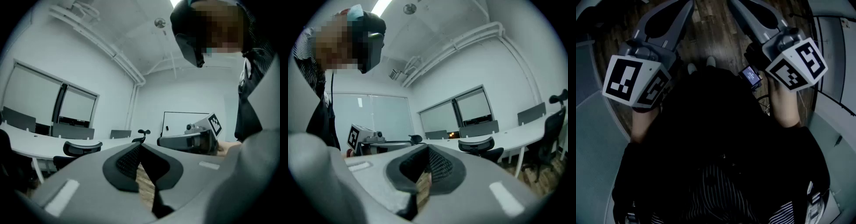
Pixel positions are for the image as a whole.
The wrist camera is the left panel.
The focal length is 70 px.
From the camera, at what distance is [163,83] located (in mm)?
2301

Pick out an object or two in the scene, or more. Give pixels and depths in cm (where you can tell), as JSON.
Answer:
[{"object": "long white table", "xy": [26, 147]}, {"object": "whiteboard", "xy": [183, 123], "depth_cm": 148.6}, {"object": "black office chair", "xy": [81, 149]}, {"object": "tall headrest", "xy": [142, 132], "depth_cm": 140.1}]

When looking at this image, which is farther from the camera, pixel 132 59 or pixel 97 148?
pixel 132 59

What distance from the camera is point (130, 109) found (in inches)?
92.17

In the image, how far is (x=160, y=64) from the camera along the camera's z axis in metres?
2.26

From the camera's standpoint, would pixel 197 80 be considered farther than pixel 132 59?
No

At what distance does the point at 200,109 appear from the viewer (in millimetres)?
1507

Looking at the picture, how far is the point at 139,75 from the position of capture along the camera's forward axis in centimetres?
208.9

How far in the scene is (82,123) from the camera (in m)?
1.30

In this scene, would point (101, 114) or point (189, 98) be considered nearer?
point (101, 114)

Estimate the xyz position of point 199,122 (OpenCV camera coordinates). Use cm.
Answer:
(17.3, 3.5, 15.4)

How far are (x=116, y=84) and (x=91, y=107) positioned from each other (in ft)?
3.12

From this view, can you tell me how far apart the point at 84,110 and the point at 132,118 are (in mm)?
1554

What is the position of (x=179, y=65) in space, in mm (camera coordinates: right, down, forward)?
(1392, -1586, 1860)

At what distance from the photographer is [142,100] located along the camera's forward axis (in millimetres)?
2517

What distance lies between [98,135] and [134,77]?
2.09 meters

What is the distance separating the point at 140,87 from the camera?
2.72 metres

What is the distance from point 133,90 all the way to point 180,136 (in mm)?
2535
